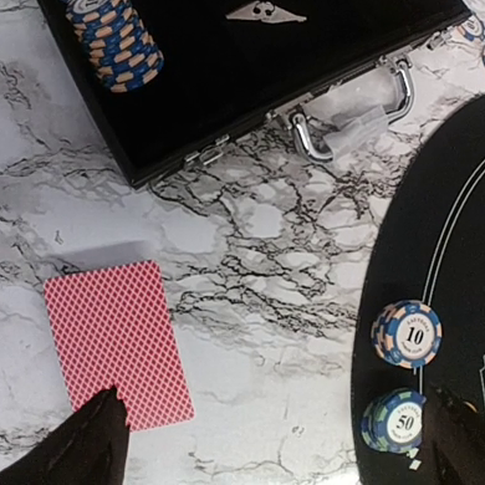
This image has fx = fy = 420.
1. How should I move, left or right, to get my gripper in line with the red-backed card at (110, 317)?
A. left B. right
A
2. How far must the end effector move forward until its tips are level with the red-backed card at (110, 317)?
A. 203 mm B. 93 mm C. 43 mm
B
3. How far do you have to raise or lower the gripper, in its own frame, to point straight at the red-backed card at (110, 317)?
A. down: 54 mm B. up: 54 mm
A
